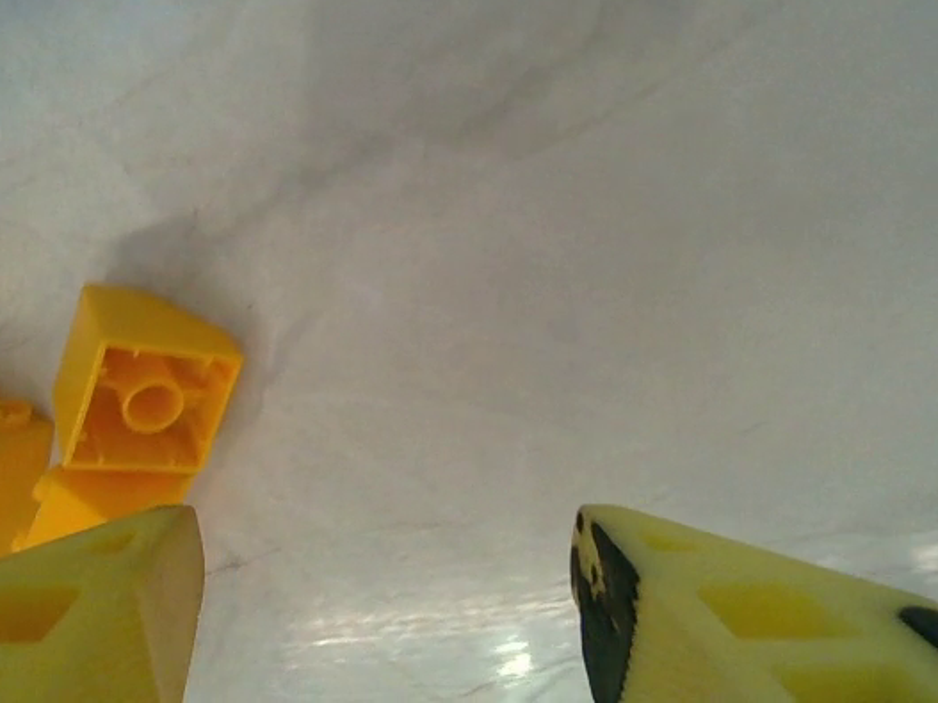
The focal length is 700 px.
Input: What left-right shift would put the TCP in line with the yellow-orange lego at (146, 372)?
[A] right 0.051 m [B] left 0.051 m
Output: B
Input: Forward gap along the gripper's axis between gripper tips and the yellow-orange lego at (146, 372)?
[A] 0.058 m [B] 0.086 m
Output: A
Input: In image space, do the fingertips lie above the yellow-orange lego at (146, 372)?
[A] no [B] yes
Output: A
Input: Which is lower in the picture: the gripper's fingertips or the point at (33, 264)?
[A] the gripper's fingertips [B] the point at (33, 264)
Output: A
